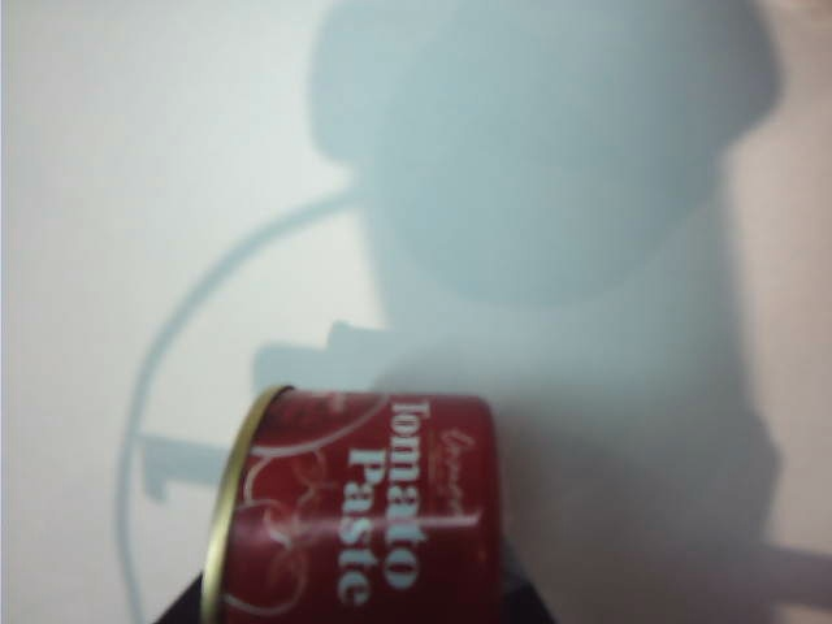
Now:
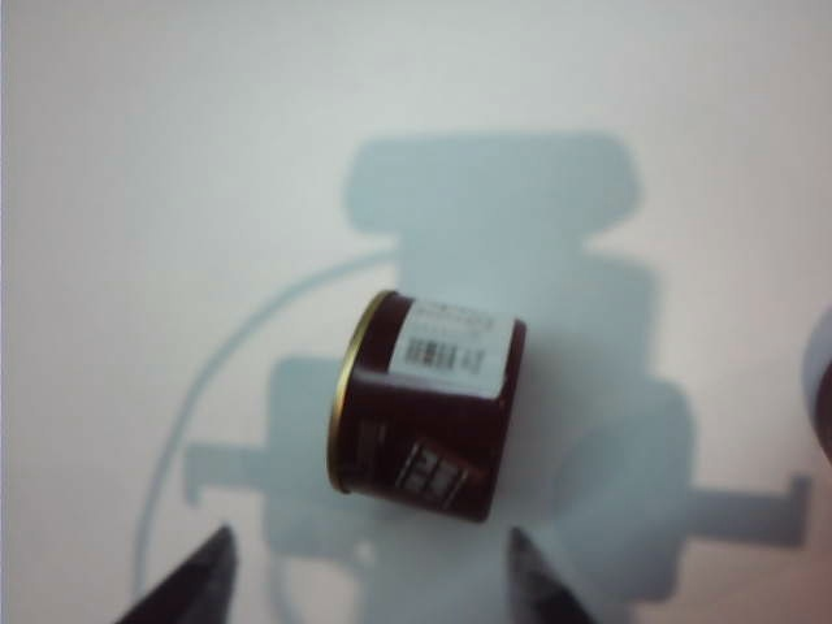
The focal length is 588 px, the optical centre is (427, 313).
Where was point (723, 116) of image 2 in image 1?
out of view
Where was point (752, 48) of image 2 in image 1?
out of view
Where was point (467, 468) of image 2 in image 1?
moved
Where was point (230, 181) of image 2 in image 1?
out of view
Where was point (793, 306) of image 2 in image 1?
out of view
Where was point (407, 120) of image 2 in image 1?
out of view
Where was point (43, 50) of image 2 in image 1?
out of view
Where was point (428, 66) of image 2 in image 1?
out of view
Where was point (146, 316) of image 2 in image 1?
out of view
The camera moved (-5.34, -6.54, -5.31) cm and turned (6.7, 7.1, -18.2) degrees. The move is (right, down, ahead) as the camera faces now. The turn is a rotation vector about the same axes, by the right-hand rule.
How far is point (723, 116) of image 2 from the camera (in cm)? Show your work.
Match in image 1: out of view, so can't triangulate
Depth ≈ 15.9 cm
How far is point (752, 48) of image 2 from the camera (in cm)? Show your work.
Match in image 1: out of view, so can't triangulate
Depth ≈ 15.7 cm
